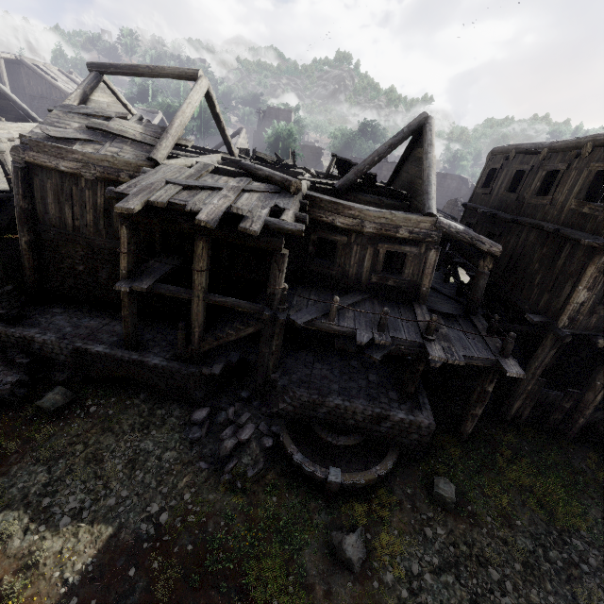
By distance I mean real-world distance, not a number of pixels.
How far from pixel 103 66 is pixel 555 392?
71.8ft

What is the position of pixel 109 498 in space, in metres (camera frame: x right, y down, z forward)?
(-5.06, 5.16, 7.91)

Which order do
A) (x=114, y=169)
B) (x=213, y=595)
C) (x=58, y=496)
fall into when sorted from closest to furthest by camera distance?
(x=213, y=595)
(x=58, y=496)
(x=114, y=169)

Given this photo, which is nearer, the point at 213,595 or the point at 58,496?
the point at 213,595

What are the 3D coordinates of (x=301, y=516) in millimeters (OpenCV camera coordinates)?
(-13, 5787, 8141)

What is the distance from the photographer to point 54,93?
102ft

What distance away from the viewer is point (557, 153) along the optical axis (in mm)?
11297

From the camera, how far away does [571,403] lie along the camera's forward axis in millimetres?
10844

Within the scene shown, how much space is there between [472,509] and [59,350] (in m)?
14.0

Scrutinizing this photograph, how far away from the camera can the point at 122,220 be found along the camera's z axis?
8.54 meters

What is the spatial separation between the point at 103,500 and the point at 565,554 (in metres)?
12.5

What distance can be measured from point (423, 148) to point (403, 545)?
501 inches

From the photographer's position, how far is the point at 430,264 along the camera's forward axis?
1024 cm

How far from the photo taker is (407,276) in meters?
10.6

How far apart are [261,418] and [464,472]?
6.72 m

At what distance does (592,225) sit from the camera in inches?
367

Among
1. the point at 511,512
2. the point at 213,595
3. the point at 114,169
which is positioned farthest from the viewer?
the point at 114,169

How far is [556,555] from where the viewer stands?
8227 mm

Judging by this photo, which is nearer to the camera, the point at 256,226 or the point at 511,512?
the point at 256,226

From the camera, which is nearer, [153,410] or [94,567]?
[94,567]

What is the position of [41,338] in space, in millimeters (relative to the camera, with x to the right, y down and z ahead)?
(-8717, 1218, 10125)

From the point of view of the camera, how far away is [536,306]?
10.9m

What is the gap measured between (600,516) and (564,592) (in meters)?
3.09
